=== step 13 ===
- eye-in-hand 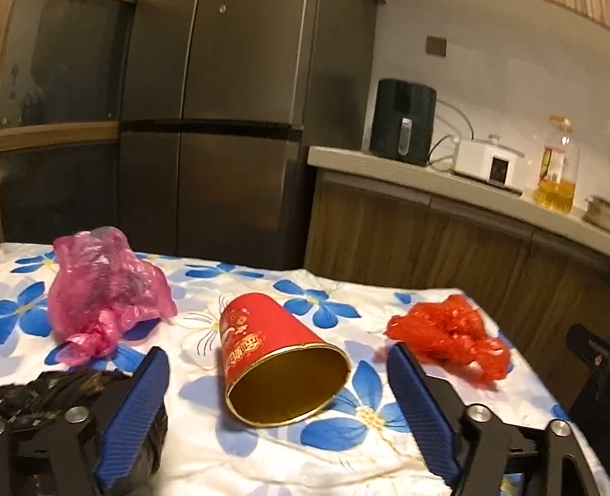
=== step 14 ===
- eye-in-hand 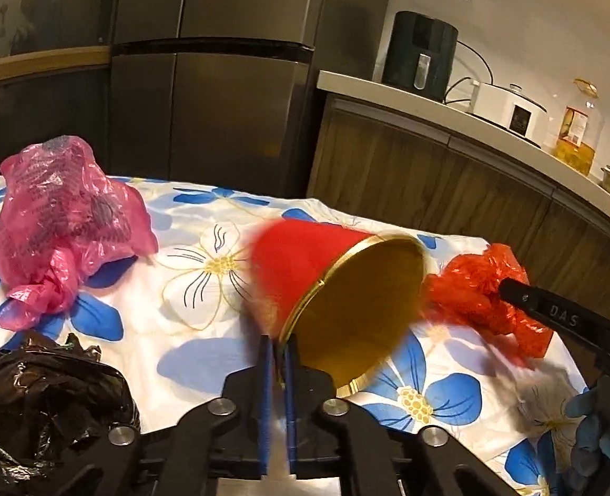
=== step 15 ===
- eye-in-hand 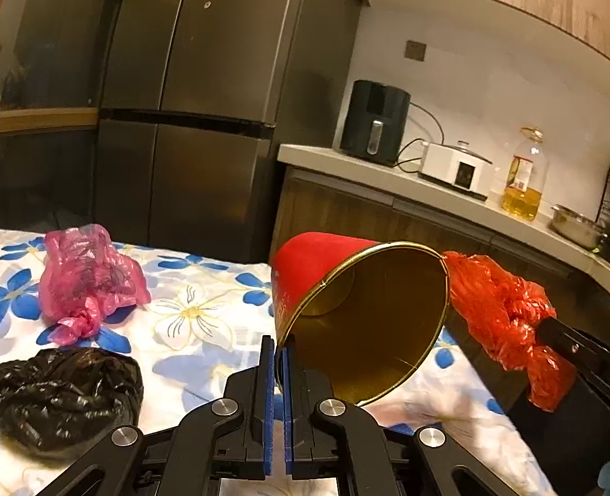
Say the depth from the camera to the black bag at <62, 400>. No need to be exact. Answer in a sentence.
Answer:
Along the camera's viewing axis, the black bag at <62, 400> is 13 cm out.
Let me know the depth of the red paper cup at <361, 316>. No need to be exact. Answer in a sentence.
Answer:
The distance between the camera and the red paper cup at <361, 316> comes out to 17 cm.
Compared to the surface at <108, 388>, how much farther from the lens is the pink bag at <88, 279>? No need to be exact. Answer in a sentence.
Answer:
With the surface at <108, 388> set to zero depth, the pink bag at <88, 279> sits at 8 cm.
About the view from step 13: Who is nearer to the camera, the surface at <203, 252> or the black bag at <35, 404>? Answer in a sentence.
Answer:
Between the black bag at <35, 404> and the surface at <203, 252>, the nearer to the camera turns out to be the black bag at <35, 404>.
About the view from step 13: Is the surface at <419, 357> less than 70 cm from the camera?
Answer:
yes
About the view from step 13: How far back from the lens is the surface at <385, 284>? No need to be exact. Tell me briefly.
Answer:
The scene depth at the surface at <385, 284> is 88 cm.
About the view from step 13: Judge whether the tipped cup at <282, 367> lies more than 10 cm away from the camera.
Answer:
yes
